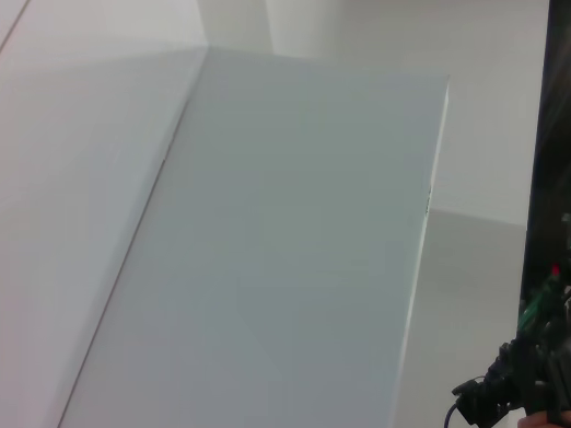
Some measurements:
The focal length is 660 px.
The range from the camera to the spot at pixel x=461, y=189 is 207.0 cm.
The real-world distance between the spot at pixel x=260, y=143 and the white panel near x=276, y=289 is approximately 23.3 cm.
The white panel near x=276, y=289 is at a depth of 89.5 cm.
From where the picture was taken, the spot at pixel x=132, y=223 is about 93.7 cm away.
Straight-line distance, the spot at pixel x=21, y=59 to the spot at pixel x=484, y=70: 191.1 cm.
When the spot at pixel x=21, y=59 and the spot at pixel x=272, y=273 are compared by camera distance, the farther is the spot at pixel x=272, y=273.
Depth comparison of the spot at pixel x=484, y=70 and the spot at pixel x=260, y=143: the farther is the spot at pixel x=484, y=70.
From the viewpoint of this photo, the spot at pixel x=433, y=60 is 230.3 cm away.
